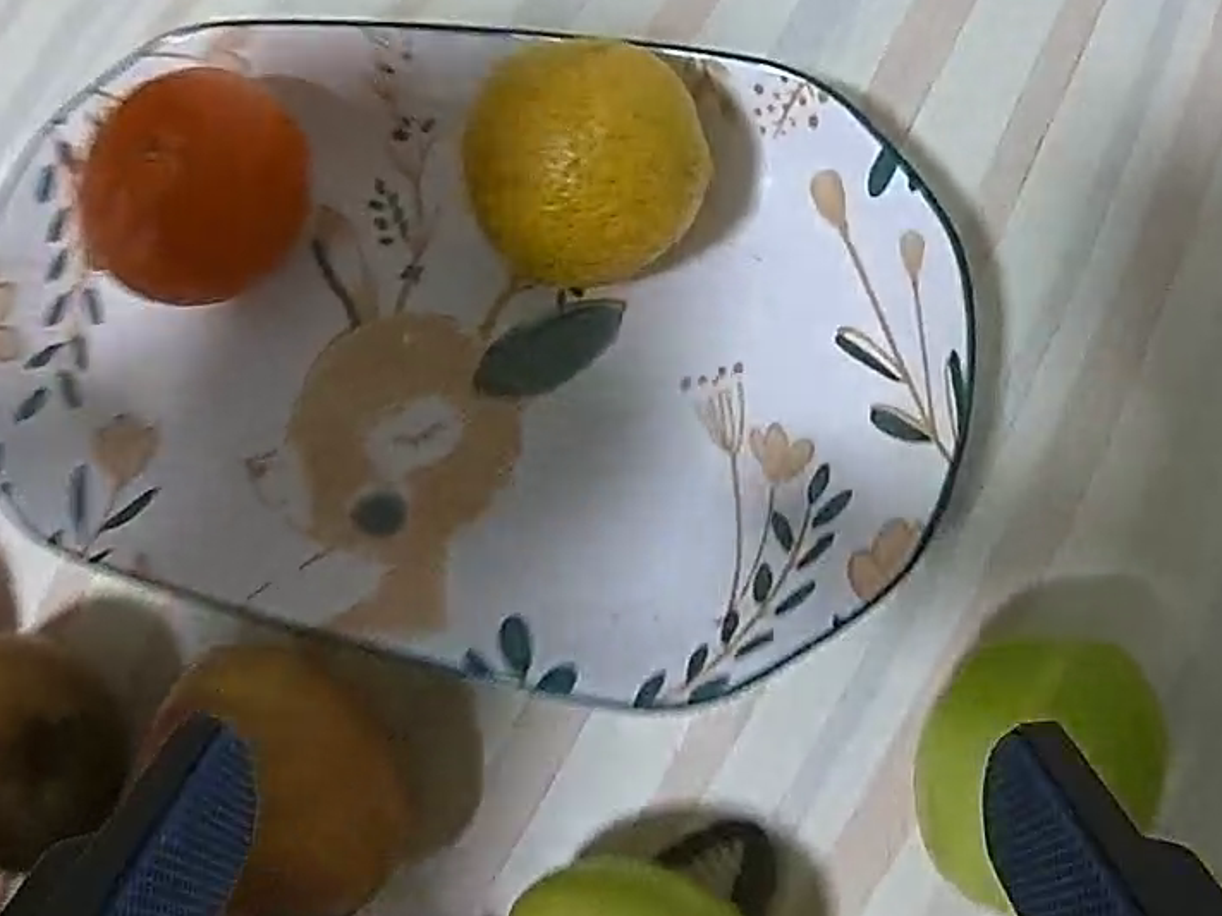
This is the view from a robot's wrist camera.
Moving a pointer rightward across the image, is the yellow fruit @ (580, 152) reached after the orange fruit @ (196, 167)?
Yes.

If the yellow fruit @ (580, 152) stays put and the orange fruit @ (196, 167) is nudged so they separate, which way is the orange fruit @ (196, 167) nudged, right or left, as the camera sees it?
Left.

